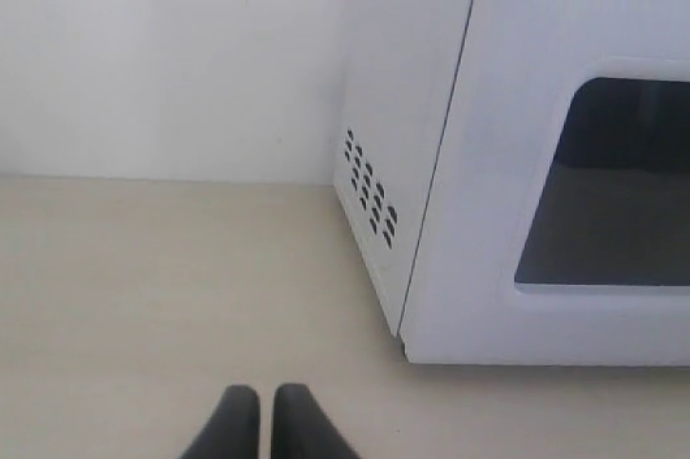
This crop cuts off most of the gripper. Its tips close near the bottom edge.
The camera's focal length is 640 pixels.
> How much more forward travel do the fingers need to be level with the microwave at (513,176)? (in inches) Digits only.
9.3
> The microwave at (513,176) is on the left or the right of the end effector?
right
